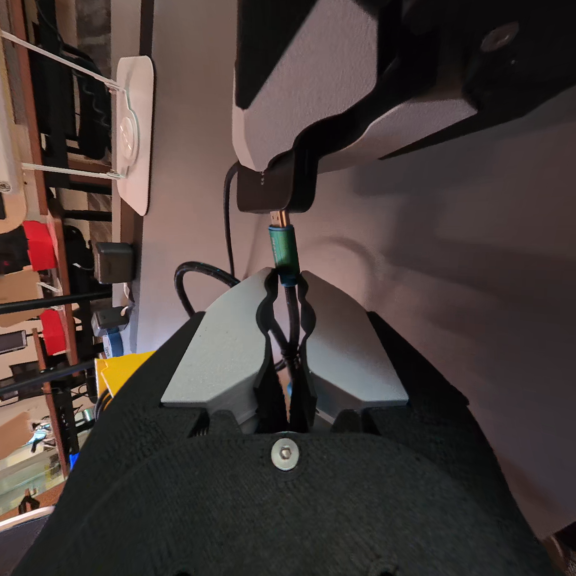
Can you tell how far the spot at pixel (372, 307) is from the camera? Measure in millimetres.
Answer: The depth is 170 millimetres.
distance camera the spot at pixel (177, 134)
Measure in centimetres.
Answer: Looks like 32 centimetres.
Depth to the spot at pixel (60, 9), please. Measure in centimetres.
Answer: I'd estimate 288 centimetres.
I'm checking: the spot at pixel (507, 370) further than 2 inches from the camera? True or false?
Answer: True
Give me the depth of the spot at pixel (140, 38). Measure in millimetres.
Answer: Close to 354 millimetres.
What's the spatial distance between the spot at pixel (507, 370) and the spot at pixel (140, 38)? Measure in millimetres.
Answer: Roughly 572 millimetres in a straight line.
